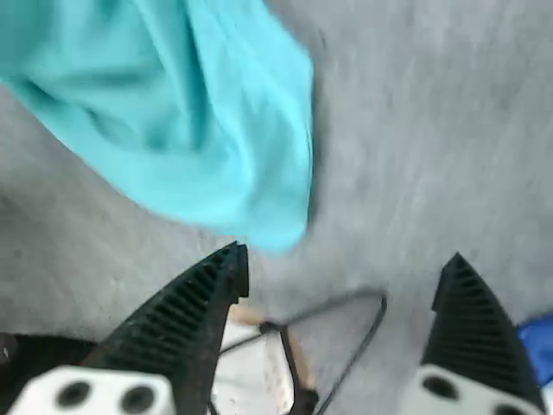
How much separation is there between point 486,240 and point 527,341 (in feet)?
0.244

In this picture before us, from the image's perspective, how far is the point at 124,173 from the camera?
0.224m

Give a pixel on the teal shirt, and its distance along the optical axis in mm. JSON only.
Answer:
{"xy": [191, 113], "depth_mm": 209}

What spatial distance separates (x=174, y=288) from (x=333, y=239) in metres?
0.144

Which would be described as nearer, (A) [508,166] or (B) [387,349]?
(A) [508,166]

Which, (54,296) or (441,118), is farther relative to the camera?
(54,296)

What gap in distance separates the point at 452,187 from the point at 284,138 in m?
0.098

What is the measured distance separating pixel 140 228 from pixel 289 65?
12.8cm

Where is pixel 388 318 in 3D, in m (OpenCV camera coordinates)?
(0.076, 0.076, 0.256)

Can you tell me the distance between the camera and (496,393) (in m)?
0.070

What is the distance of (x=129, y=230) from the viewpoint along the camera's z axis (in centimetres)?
23.7

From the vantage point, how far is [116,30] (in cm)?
19.5

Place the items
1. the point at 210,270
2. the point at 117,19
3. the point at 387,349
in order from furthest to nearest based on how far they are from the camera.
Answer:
the point at 387,349, the point at 117,19, the point at 210,270

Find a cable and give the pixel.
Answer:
(289,353)

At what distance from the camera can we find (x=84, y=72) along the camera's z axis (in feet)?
0.668

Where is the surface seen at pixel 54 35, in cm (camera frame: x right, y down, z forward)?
(-10.9, -8.3, 19.7)

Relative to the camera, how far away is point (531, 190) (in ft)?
0.722

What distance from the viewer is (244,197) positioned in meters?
0.227

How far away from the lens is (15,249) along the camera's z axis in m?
0.244
